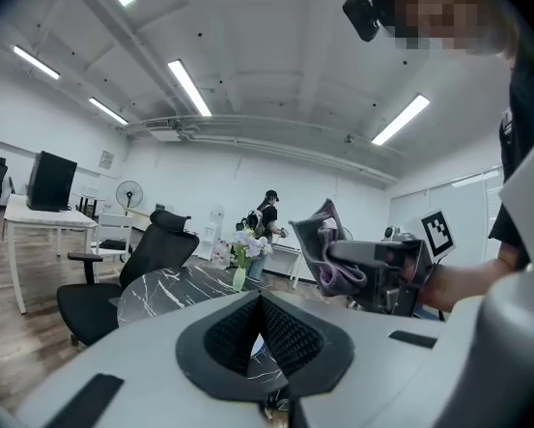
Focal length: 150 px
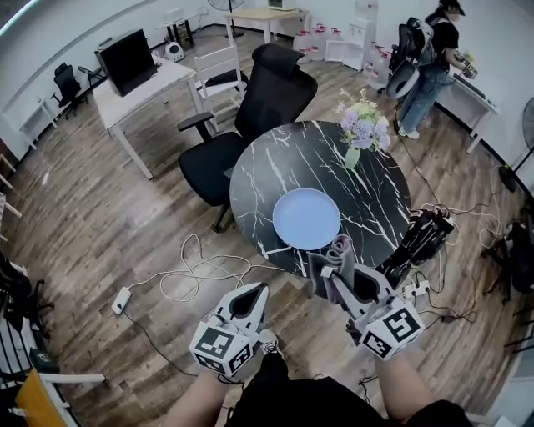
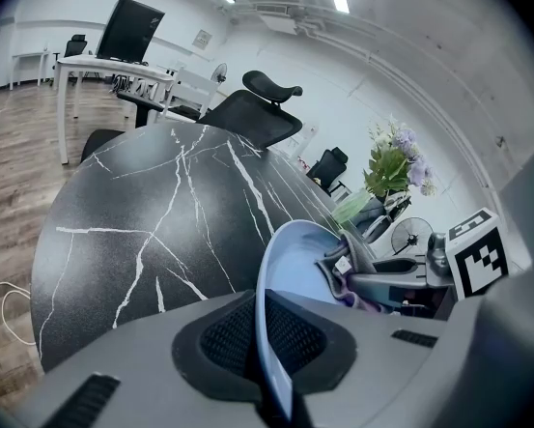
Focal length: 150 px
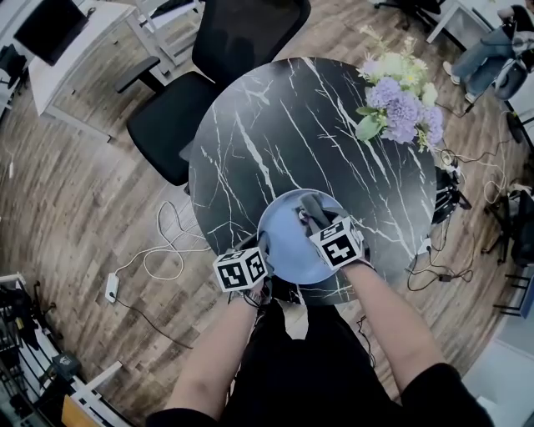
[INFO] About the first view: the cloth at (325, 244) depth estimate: 18 centimetres
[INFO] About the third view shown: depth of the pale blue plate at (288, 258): 16 centimetres
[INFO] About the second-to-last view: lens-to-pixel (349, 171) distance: 245 centimetres
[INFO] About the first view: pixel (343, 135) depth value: 239 centimetres
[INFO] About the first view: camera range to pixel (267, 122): 307 centimetres
